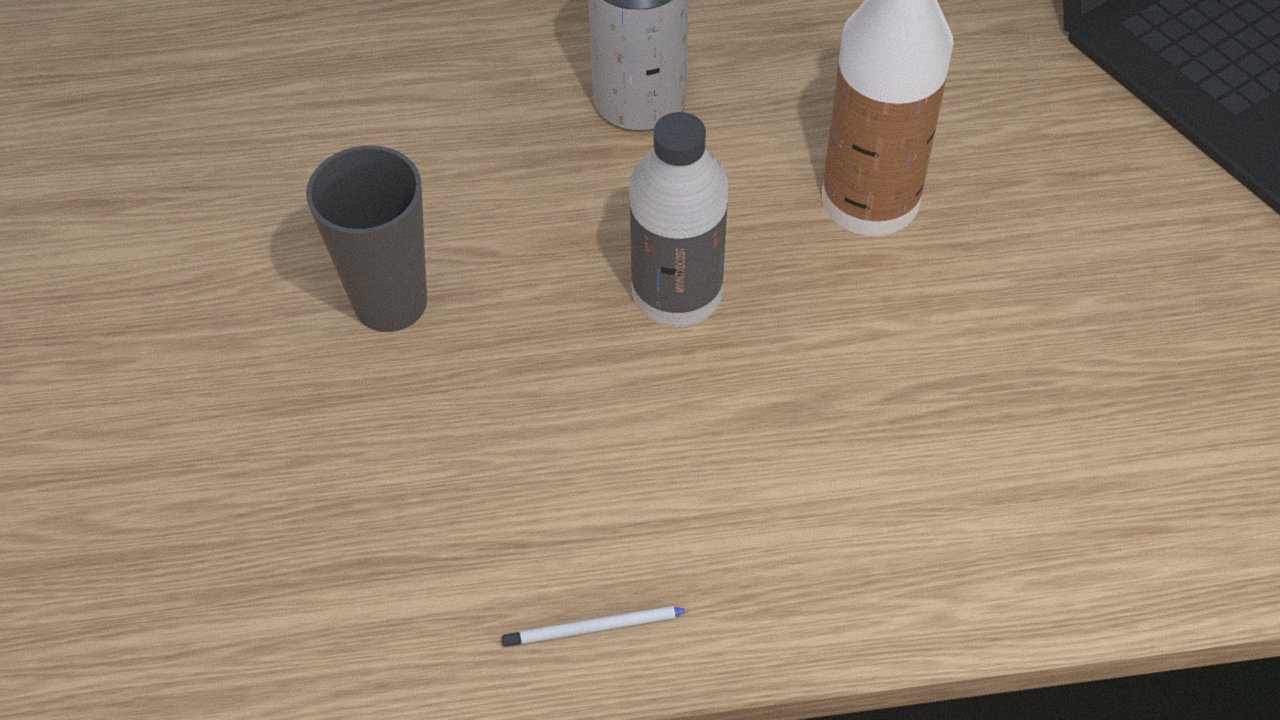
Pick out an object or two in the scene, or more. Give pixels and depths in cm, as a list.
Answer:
- bottle (678, 225): 93.2 cm
- pen (591, 625): 89.2 cm

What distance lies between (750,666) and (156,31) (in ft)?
2.147

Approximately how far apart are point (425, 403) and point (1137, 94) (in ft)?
1.792

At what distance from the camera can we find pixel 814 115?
111.8 cm

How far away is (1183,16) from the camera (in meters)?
1.152

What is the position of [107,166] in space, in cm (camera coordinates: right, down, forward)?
(-36.8, -13.4, 109.8)

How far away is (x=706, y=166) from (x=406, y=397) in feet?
0.779

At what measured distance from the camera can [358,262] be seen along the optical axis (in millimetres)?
945

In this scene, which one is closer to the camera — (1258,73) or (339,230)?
(339,230)

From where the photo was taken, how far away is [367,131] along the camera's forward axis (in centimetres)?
111.4

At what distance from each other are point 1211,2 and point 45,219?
2.755ft

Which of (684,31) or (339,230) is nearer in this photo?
(339,230)

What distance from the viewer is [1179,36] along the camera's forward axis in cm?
114.1

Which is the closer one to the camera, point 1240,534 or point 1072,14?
point 1240,534

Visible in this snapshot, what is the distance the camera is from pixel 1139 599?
35.64 inches

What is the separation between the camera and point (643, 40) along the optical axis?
3.396 feet

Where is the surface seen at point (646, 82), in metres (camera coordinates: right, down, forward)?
(0.004, -0.186, 1.067)

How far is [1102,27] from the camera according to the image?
1.148m
